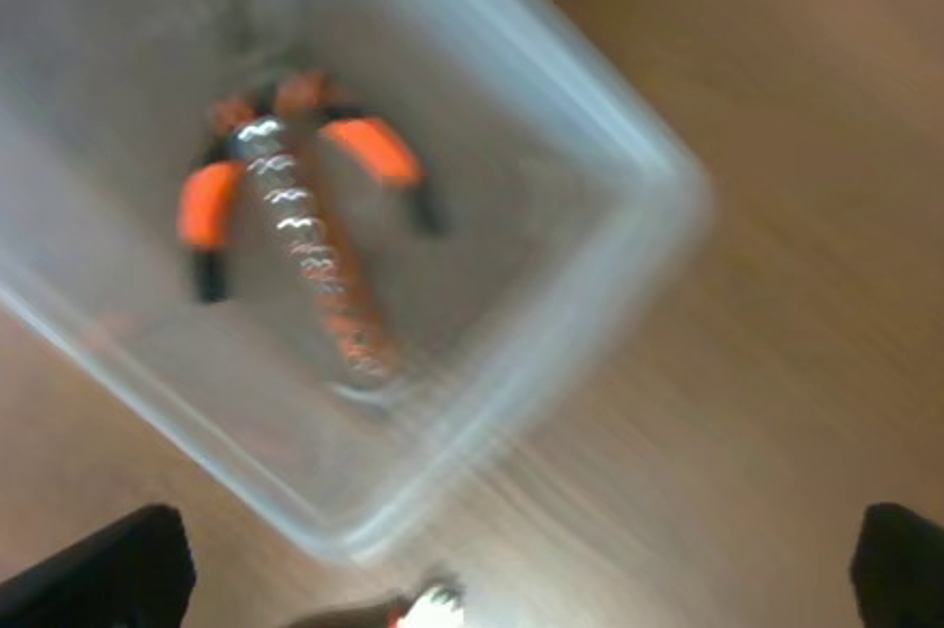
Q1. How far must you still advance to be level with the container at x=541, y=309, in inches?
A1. 9.0 inches.

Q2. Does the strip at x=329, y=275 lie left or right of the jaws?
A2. Left.

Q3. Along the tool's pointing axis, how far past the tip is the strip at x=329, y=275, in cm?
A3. 22.9 centimeters.

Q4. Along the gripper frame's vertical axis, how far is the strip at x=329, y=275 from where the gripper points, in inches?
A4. Down 2.4 inches.

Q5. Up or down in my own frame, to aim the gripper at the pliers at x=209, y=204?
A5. Down.

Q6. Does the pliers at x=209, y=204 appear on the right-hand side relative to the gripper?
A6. Nope.

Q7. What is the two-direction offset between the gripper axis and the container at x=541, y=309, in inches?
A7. Right 0.5 inches, down 3.1 inches.

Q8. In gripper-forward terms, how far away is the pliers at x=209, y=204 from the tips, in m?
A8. 0.231 meters.

